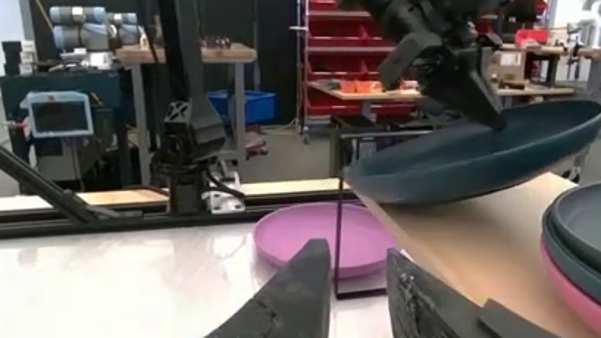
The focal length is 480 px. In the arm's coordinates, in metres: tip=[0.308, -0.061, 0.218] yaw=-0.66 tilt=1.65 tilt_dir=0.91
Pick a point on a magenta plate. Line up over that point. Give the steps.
Magenta plate: pixel (597, 312)
Going straight down, the gripper lands: below the picture
Error right in the picture ~ 0.103 m
Error up in the picture ~ 0.063 m
Picture right, in the arm's axes = (cos(yaw), sin(yaw)) = (cos(-0.66), sin(-0.66)) = (0.790, -0.613)
Picture up, in the arm's axes = (-sin(yaw), cos(yaw)) = (0.613, 0.790)
Move = error right * picture right + error up * picture up = 0.103 * (0.790, -0.613) + 0.063 * (0.613, 0.790) = (0.120, -0.013) m
Goal = tip + move = (0.308, -0.061) + (0.120, -0.013) = (0.428, -0.074) m
Distance to move = sqrt(0.120**2 + (-0.013)**2) = 0.121 m
Already lined up (within 0.02 m)? 0.121 >= 0.02, so no
